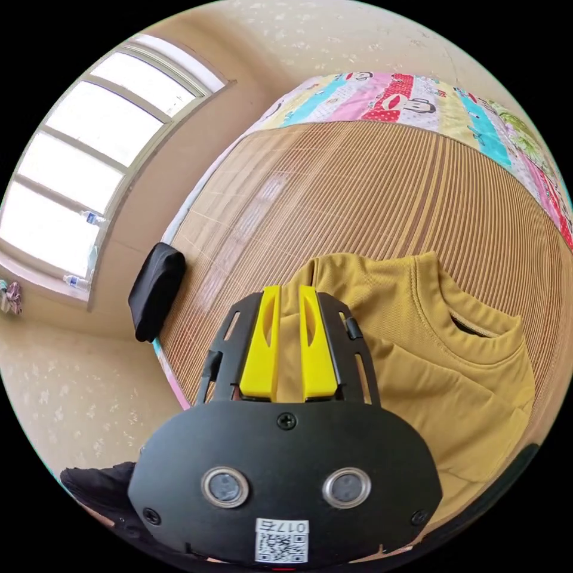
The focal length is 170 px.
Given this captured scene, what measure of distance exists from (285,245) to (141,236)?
1415mm

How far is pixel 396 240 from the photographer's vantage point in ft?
0.707

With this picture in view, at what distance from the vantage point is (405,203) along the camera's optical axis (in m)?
0.218

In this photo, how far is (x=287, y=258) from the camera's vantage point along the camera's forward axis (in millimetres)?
299

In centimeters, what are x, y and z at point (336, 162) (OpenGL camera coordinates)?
(11.8, 29.5, -30.6)

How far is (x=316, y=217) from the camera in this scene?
0.964 ft

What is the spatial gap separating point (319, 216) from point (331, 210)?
25 millimetres

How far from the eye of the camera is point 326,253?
266 millimetres

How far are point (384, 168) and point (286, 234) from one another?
9.89 inches

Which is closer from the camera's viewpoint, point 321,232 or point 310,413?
point 310,413

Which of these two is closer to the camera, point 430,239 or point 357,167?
point 430,239

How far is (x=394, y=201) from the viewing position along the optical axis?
0.228m

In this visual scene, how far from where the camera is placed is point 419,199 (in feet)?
0.673

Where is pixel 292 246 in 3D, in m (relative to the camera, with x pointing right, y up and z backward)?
(0.014, 0.082, -0.301)

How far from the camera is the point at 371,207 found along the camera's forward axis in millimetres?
246

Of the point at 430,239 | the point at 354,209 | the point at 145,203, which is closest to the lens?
the point at 430,239

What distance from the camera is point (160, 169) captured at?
0.859 meters

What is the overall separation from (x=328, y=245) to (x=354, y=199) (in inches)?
4.29

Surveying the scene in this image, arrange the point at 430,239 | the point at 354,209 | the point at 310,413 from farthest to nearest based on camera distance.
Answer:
the point at 354,209, the point at 430,239, the point at 310,413

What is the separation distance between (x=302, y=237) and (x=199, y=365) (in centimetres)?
36.4

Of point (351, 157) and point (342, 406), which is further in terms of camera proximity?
point (351, 157)

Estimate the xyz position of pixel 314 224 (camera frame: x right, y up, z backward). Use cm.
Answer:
(5.4, 12.3, -29.1)

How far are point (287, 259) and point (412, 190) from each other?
270mm
